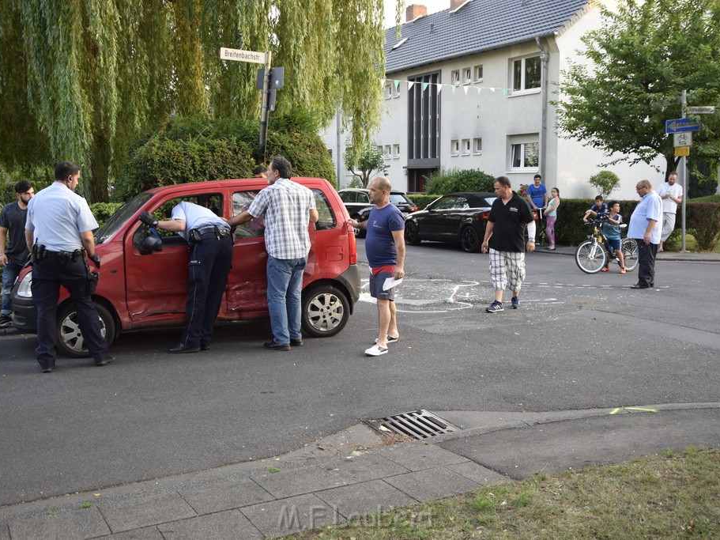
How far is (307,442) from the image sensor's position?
531 centimetres

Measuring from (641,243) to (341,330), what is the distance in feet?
21.7

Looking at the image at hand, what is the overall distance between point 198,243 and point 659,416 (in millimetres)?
4606

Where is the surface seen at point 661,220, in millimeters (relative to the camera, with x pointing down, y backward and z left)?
(-844, -13181, -5190)

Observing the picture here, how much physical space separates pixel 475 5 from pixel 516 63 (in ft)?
22.9

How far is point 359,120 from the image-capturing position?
16234mm

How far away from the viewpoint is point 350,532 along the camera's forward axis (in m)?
3.68

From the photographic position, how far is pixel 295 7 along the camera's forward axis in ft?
43.7

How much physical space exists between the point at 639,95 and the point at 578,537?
755 inches

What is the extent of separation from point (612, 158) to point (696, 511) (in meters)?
27.9

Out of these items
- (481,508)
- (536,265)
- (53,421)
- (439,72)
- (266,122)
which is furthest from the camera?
(439,72)

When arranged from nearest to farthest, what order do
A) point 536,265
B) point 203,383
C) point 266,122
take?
point 203,383
point 266,122
point 536,265

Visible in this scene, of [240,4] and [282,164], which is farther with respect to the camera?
[240,4]

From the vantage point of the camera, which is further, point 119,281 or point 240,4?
point 240,4

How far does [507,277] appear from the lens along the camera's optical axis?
35.7 ft

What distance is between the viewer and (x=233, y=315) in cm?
842

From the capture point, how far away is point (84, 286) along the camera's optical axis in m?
7.23

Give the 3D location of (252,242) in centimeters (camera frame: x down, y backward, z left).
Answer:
(-31, -845, 119)

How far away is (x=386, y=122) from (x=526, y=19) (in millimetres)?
11678

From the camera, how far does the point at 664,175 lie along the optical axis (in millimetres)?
27739

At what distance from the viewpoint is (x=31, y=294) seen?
775 centimetres

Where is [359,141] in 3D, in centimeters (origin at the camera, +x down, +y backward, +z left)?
(-280, -1658, 2)

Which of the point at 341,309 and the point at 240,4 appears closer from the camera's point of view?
the point at 341,309
